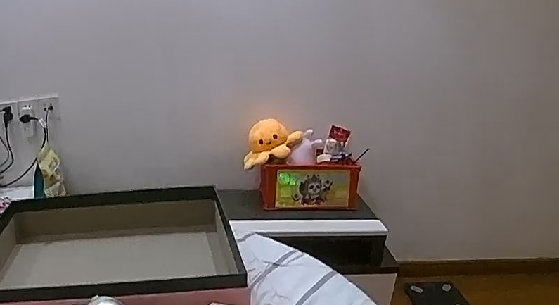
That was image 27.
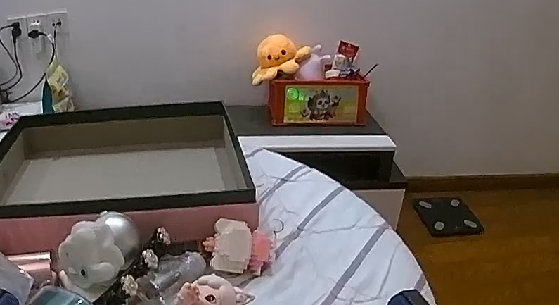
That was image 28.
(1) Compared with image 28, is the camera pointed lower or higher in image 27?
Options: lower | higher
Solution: higher
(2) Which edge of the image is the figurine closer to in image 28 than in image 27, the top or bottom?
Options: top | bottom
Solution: top
